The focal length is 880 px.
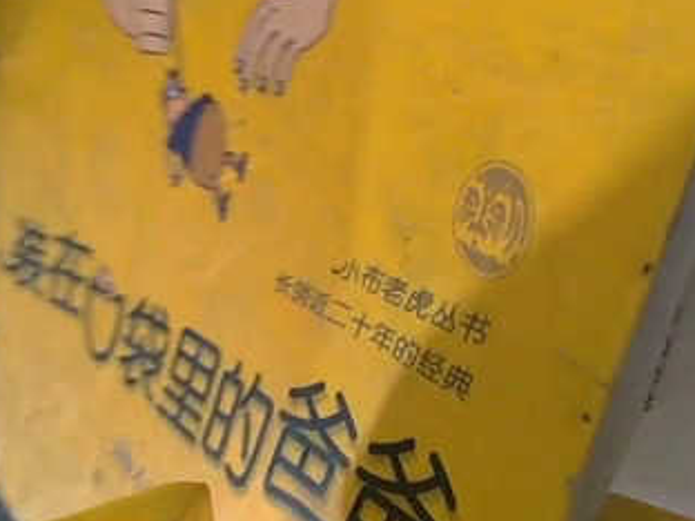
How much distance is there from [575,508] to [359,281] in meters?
0.033

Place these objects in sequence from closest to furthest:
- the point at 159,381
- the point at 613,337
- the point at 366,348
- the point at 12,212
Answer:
the point at 613,337, the point at 366,348, the point at 159,381, the point at 12,212

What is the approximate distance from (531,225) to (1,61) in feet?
0.399

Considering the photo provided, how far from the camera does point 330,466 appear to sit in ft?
0.341

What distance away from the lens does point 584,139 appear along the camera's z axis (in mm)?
74

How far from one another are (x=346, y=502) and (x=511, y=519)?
2.4cm

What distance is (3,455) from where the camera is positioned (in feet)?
0.588

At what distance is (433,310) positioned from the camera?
0.090 meters

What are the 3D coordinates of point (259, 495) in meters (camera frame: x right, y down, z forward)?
(-0.011, 0.030, 0.115)

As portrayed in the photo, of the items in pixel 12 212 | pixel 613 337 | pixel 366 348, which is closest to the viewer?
pixel 613 337

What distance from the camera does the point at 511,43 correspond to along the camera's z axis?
0.079 m

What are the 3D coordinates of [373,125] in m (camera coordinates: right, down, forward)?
(0.003, -0.015, 0.094)

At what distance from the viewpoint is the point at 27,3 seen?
15.3cm

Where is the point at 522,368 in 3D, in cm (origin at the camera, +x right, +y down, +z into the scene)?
(1.6, 1.0, 8.1)

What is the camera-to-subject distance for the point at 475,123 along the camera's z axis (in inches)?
3.29

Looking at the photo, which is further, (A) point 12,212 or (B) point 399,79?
(A) point 12,212

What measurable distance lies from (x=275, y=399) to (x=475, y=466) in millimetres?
33

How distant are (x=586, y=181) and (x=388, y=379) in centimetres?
3.3

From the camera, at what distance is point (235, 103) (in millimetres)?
113

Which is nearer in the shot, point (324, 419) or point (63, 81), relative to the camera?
point (324, 419)

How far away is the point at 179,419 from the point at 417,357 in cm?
5.0

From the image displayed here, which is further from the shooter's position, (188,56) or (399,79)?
(188,56)

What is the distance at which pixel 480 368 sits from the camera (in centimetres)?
8.5
